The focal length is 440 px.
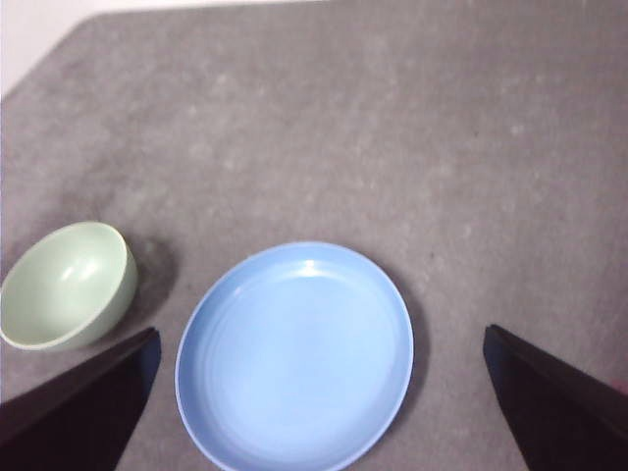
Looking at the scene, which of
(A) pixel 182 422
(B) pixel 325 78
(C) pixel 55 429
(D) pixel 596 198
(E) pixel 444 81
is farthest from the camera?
(B) pixel 325 78

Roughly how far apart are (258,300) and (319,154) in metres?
0.195

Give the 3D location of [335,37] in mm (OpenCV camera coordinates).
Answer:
(19, -287, 648)

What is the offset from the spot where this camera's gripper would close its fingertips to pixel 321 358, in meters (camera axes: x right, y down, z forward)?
(-0.001, 0.076, 0.254)

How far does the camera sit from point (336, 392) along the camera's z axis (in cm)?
35.6

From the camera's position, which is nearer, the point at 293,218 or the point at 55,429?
the point at 55,429

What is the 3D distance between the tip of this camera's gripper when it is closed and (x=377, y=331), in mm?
263

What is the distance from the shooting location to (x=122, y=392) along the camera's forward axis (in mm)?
103

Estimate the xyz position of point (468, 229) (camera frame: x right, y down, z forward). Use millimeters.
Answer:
(138, -5, 417)

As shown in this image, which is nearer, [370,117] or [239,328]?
[239,328]

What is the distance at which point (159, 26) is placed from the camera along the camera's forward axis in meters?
0.800

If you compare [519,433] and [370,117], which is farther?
[370,117]

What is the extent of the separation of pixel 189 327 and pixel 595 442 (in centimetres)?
35.3

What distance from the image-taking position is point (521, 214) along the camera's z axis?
412 millimetres

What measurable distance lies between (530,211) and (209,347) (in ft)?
1.047

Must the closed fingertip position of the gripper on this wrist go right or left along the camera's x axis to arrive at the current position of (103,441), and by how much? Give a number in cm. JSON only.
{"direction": "left", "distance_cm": 4.9}

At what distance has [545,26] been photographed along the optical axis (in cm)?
55.4

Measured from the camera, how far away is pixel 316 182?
495mm

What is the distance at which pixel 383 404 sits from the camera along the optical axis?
33.1 cm

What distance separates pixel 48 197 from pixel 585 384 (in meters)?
0.655

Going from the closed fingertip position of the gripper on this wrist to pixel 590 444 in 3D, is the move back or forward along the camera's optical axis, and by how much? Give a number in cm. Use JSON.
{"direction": "back", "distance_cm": 4.3}

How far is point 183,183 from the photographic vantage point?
1.789 ft

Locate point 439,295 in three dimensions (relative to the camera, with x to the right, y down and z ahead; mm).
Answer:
(102, 54, 387)

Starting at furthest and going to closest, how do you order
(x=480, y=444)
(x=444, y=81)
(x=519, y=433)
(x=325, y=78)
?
(x=325, y=78), (x=444, y=81), (x=480, y=444), (x=519, y=433)

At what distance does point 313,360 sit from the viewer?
37.7 cm

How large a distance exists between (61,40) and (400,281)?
0.848 m
